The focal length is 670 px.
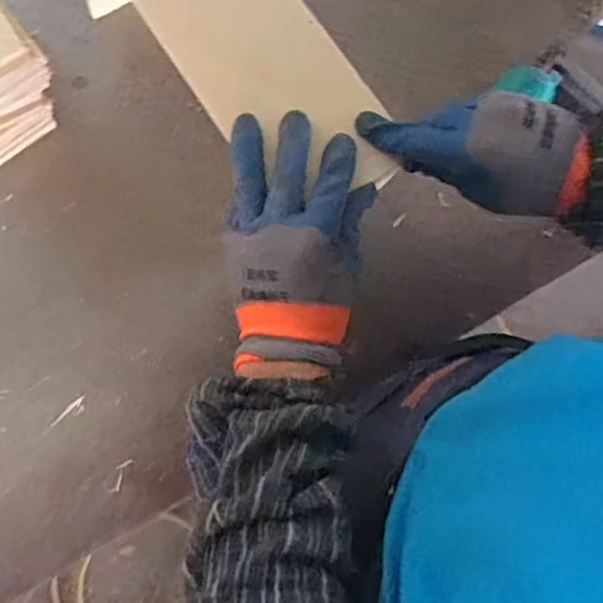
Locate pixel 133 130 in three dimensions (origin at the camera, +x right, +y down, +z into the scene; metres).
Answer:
(-0.176, -0.180, 0.669)

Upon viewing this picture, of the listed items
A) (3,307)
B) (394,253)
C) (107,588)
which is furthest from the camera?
(107,588)

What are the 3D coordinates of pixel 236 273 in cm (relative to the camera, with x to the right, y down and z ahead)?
(-4.8, -2.2, 48.7)

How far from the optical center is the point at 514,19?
2.532ft

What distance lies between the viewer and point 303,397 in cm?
44.7

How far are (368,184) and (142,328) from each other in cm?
27.5

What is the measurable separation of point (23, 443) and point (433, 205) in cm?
46.1

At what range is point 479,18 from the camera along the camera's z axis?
2.466 ft

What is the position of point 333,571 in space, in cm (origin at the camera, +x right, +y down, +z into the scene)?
(1.4, 14.6, 40.5)

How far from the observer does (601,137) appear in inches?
18.31

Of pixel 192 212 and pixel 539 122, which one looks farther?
pixel 192 212

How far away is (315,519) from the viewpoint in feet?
1.365

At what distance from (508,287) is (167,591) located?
101.4 centimetres

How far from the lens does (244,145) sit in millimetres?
477

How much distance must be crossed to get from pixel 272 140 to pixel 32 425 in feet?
1.168

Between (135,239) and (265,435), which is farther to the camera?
(135,239)

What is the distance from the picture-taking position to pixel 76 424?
628 millimetres

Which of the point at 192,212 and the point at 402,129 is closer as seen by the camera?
the point at 402,129

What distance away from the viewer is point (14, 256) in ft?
2.059

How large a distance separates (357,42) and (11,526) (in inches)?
23.94

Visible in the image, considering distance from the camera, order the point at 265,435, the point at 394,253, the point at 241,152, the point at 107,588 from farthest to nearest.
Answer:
the point at 107,588
the point at 394,253
the point at 241,152
the point at 265,435

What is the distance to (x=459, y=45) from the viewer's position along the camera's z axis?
756 mm

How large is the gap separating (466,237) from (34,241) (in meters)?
0.438
